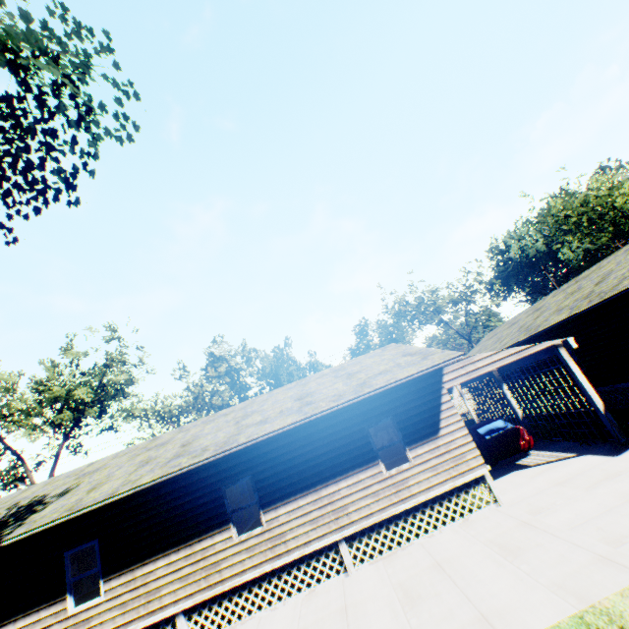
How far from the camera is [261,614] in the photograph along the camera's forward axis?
29.4 feet

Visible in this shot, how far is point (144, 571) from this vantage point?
9.38 meters

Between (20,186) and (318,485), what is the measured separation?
39.3ft

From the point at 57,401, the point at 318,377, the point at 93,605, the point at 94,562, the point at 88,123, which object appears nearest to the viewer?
the point at 88,123

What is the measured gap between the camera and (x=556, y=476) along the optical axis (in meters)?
10.1

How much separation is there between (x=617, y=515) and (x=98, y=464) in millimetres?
17975

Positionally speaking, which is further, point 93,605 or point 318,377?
point 318,377

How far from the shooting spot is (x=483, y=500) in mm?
9750

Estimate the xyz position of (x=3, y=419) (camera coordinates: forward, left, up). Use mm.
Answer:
(23844, 23583, -7935)

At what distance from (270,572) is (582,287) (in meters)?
18.8

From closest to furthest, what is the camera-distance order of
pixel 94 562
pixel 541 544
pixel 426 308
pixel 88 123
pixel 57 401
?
1. pixel 541 544
2. pixel 88 123
3. pixel 94 562
4. pixel 57 401
5. pixel 426 308

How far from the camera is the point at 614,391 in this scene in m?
14.4

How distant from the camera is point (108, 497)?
891 cm

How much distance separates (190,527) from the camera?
9734mm

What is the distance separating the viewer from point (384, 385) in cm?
975

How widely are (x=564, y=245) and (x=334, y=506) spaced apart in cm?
8717

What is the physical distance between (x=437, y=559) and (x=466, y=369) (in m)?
5.77

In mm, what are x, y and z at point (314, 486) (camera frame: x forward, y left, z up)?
(10008, -16, -5457)

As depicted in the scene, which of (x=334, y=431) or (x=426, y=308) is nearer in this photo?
(x=334, y=431)

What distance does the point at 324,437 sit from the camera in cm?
1050

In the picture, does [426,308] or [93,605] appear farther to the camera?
[426,308]

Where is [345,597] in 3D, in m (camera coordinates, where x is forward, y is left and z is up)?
(8.10, -0.80, -7.28)

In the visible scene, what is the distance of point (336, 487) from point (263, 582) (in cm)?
331
